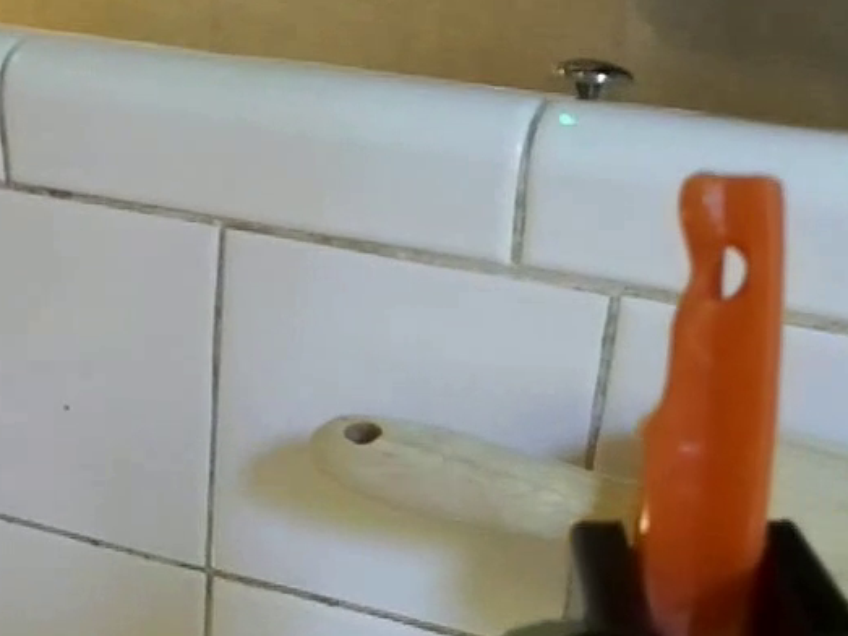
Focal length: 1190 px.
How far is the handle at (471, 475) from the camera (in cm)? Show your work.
Real span ≈ 2.0 cm
Opposite edges: (460, 521), (481, 441)
Span in pixels = √((481 - 460)² + (521 - 441)²) = 83 px
Depth = focal length · real span / span in pixels = 1190 · 2.0 / 83 = 28.7 cm
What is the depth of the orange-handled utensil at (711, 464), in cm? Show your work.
Real span ≈ 1.7 cm
Opposite edges: (642, 461), (770, 468)
Span in pixels = √((770 - 642)² + (468 - 461)²) = 128 px
Depth = focal length · real span / span in pixels = 1190 · 1.7 / 128 = 15.8 cm
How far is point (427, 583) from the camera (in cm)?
33.7
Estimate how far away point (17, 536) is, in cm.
38.3
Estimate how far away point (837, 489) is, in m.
0.245
